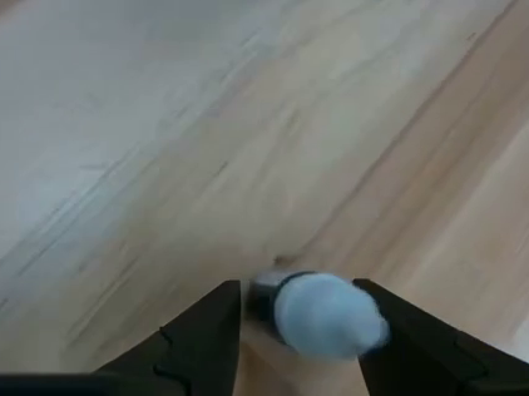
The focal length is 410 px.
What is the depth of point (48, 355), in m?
0.100
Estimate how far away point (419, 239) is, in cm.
13.3
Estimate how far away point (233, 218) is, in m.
0.116
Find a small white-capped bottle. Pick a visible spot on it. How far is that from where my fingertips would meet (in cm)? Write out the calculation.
Where the fingertips would meet: at (299, 301), depth ≈ 11.0 cm
Small white-capped bottle: at (316, 317), depth ≈ 8.7 cm
Ahead = object depth - fingertip depth = 8.7 - 11.0 = -2.3 cm
Right of the fingertips ≈ 0.2 cm
Down from the fingertips ≈ 0.0 cm
Straight-line distance = sqrt(ahead^2 + right^2 + down^2) = sqrt((-2.3)^2 + 0.2^2 + 0.0^2) = 2.3 cm
